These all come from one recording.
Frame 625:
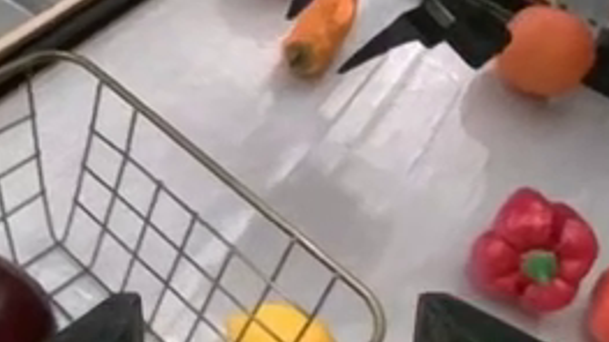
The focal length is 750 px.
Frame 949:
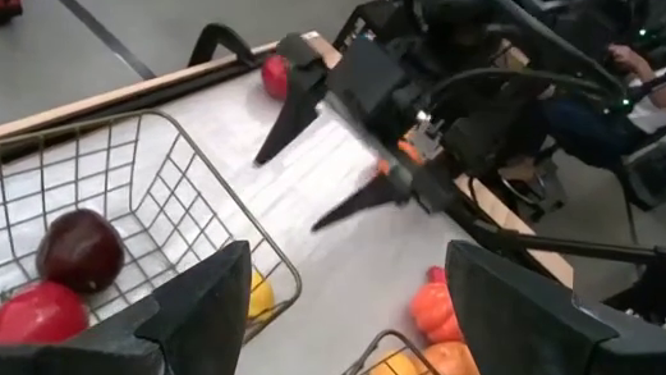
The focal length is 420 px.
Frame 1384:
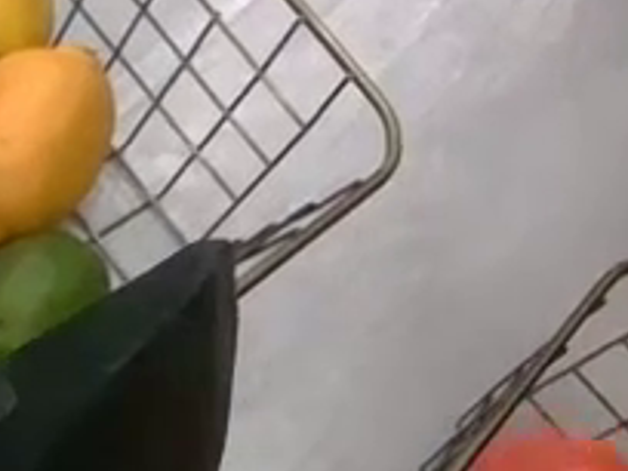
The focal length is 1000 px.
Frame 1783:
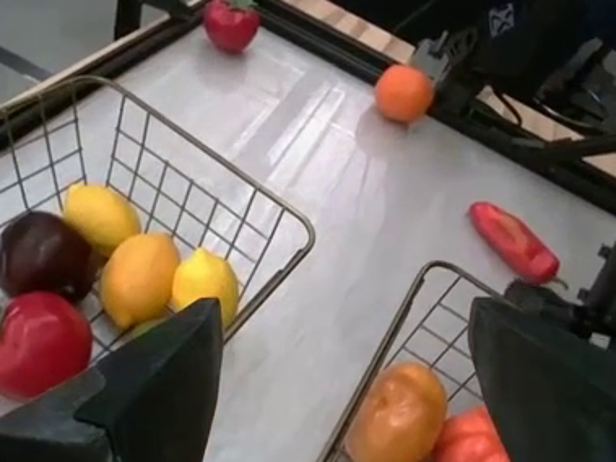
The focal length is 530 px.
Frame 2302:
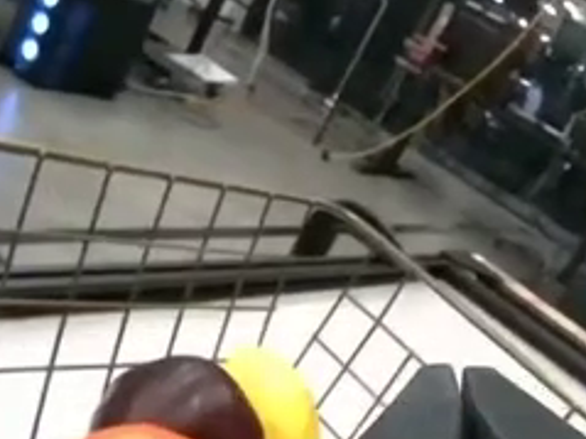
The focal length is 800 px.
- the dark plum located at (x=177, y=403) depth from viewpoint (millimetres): 309
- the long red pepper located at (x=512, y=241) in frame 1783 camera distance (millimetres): 603
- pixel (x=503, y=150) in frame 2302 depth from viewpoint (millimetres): 4924
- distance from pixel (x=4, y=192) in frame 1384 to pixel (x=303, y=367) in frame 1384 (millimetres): 141
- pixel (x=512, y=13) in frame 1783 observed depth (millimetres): 645
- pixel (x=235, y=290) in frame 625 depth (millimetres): 466
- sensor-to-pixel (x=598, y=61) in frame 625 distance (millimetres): 718
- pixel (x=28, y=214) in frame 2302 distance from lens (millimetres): 2653
